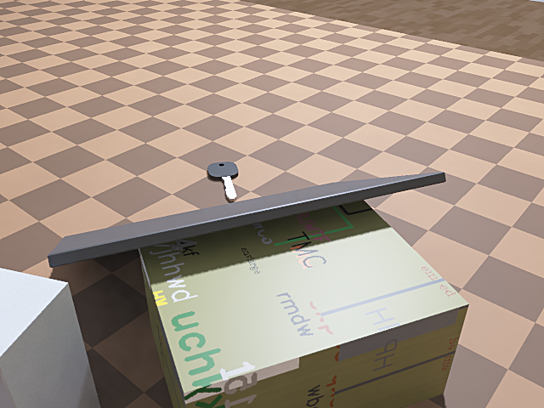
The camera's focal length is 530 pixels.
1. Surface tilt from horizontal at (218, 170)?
2 degrees
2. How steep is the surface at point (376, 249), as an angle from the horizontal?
0 degrees
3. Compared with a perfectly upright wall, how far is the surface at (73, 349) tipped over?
0 degrees
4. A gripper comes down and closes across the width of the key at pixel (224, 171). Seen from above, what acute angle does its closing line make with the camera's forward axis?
77 degrees
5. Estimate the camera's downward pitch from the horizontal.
33 degrees
